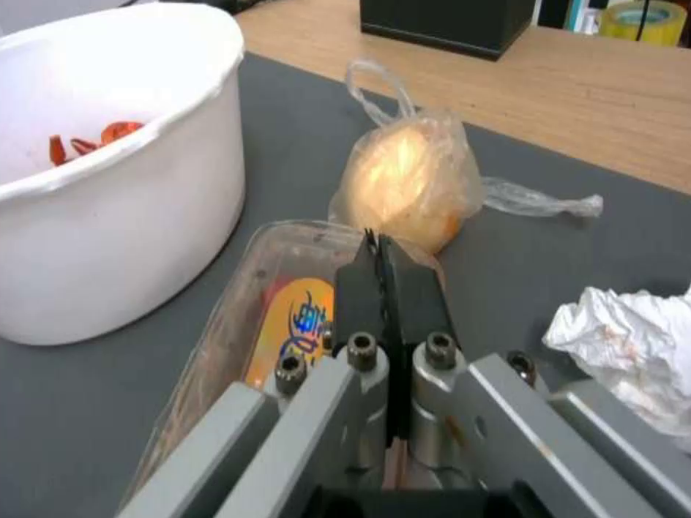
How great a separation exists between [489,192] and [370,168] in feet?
0.342

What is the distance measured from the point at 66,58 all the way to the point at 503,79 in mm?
422

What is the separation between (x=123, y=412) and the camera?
0.188 metres

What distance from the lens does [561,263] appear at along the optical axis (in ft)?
0.723

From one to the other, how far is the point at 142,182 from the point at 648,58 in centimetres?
51.2

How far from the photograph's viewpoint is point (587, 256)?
22.1 centimetres

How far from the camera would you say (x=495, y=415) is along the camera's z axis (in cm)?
7.0

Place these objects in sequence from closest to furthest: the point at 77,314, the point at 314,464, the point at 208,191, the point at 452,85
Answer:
1. the point at 314,464
2. the point at 77,314
3. the point at 208,191
4. the point at 452,85

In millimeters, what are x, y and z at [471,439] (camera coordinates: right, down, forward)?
(28, 30, 79)

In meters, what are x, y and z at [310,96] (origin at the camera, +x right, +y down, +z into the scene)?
(-0.039, -0.138, 0.404)

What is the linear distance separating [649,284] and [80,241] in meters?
0.308

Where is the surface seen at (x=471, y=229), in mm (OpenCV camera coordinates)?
(87, -15, 246)

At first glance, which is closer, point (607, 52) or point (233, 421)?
point (233, 421)

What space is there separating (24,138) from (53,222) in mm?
195

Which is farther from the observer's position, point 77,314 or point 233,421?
point 77,314

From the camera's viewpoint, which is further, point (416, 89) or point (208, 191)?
point (416, 89)

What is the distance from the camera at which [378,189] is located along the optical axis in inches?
8.22

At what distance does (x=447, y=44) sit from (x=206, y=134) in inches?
14.20

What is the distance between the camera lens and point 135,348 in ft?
0.687

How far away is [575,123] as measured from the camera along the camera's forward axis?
1.066 ft

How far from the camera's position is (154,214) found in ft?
0.655

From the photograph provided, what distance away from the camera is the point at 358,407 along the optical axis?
84 mm

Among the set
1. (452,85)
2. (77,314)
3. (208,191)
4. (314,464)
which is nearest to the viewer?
(314,464)
